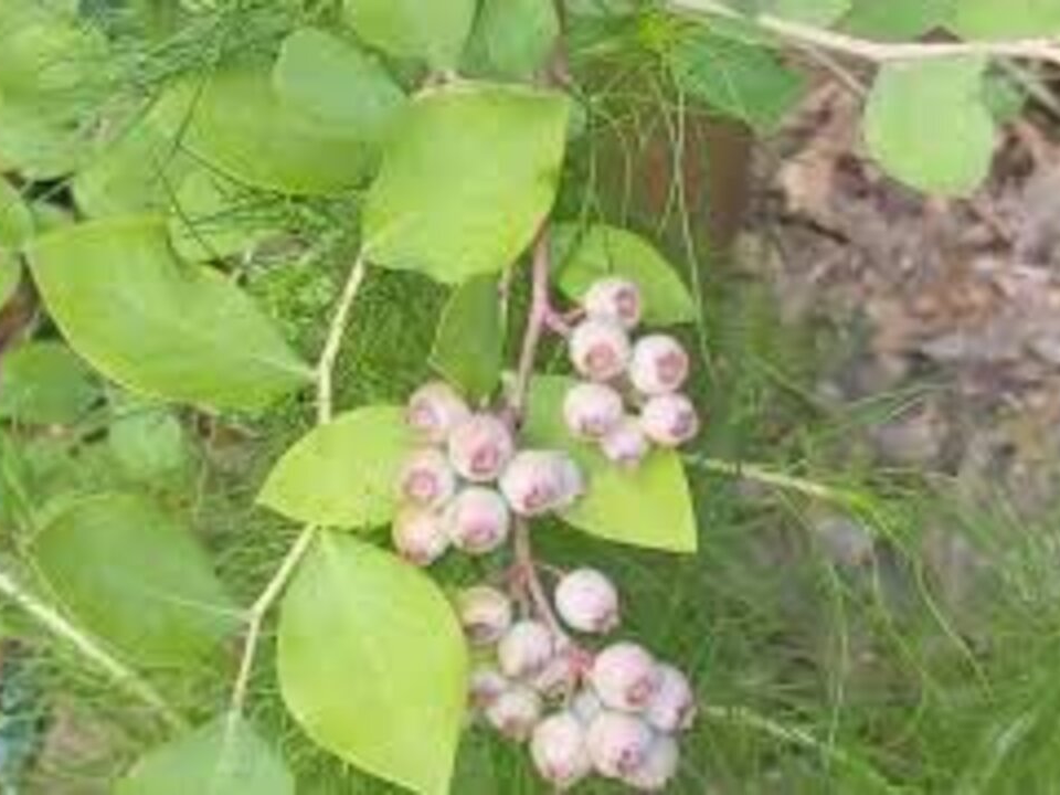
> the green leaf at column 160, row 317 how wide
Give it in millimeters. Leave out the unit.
24
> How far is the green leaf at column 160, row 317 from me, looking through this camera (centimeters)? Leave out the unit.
73
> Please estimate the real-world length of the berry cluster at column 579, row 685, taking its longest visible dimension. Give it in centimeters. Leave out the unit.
5
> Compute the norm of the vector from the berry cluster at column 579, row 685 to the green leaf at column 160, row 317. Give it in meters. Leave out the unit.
0.10
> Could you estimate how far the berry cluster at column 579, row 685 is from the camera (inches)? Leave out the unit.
29
